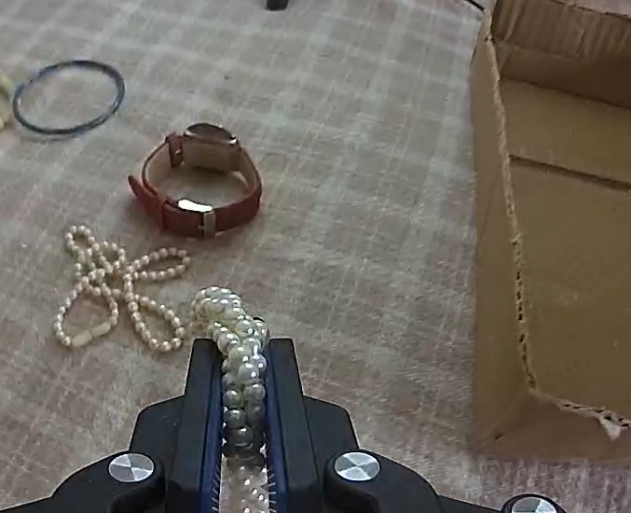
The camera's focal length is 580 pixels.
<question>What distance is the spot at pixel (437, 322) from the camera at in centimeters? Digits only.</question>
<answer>25.1</answer>
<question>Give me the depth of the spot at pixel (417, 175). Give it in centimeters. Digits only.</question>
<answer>29.9</answer>
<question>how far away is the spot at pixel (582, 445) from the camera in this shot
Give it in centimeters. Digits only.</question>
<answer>18.3</answer>
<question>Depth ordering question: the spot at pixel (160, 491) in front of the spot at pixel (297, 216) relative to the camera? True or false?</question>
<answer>True</answer>
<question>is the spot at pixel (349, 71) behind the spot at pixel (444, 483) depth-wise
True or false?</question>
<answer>True</answer>
